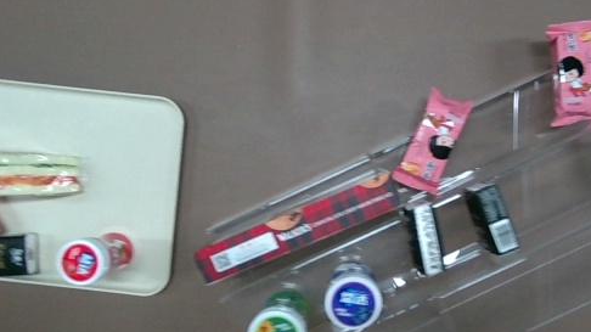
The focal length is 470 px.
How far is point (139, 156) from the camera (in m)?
0.62
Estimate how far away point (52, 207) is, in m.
0.63
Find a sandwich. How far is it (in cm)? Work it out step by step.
Position in the image: (21, 173)
Edges: (20, 152), (20, 195)
Apparent size = 195 - 152 = 43 px
True size ≈ 5.5 cm
Distance from the camera = focal length · true size / apparent size = 470 · 5.5 / 43 = 60.1 cm
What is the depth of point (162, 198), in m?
0.63
